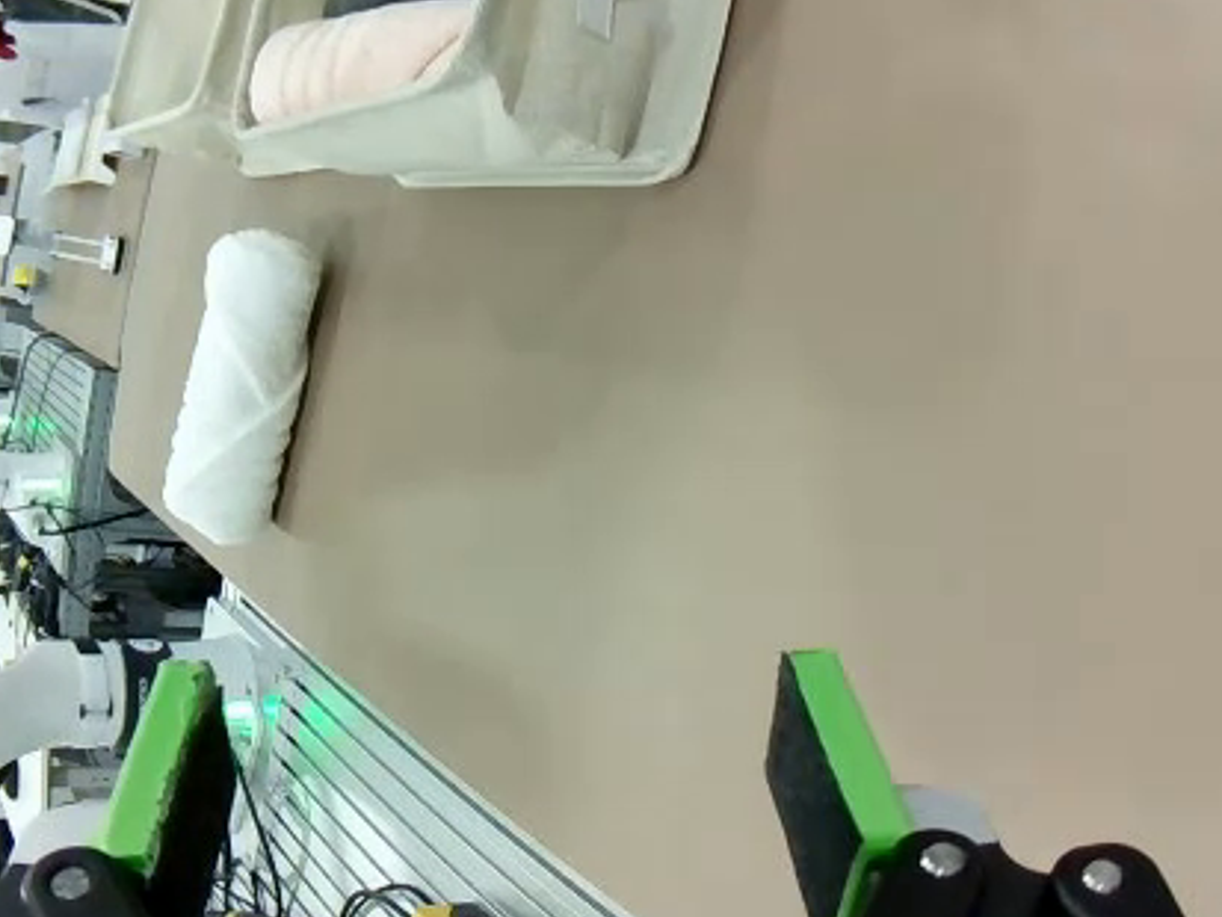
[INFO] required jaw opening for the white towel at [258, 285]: 0.079 m
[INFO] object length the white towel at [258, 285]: 0.218 m
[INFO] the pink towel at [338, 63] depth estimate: 0.507 m
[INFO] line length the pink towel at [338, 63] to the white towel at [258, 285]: 0.225 m
